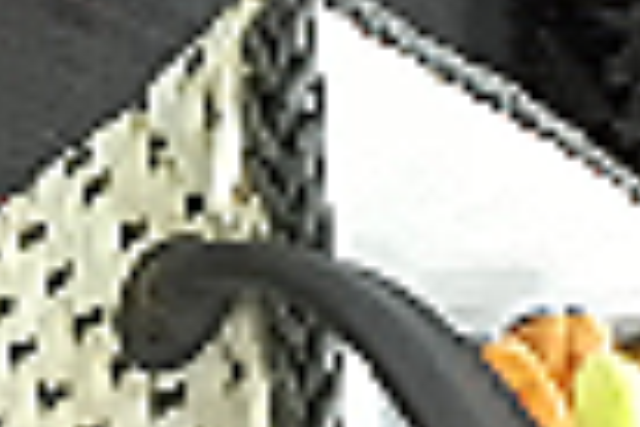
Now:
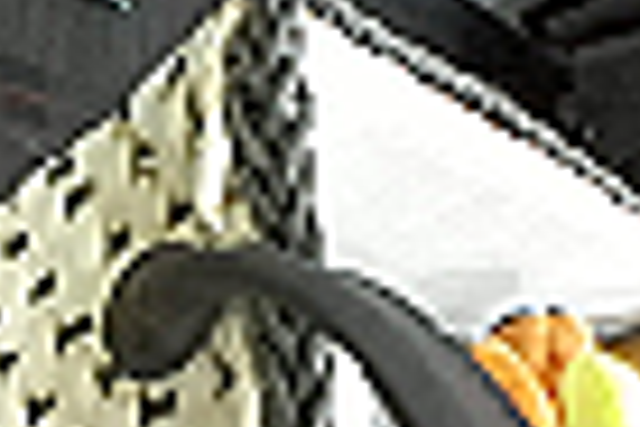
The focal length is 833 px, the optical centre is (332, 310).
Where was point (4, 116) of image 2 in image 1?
[49, 14]
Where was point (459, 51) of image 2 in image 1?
[509, 2]
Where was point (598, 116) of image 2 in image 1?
out of view
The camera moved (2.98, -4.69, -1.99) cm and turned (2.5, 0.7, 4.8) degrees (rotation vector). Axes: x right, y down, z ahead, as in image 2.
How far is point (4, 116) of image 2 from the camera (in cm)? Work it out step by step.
Match in image 1: (49, 14)
Lens distortion: small
Corrected for the turn = (49, 14) rotated by (-2.5, -0.7, -4.8) degrees = (20, 78)
Shift in y = 78 − 116 = -38 px
Pixels from centre = 78 − 310 = -232 px
Depth = (focal length × move down − pixels from centre × move ahead) / shift = (833 × (-4.69) − (-232) × (-1.99)) / (-38) = (-3906.77 − 461.68) / (-38) = -4368.45 / (-38) = 115.0 cm
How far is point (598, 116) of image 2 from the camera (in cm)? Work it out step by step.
Match in image 1: out of view, so can't triangulate
Depth ≈ 162.3 cm
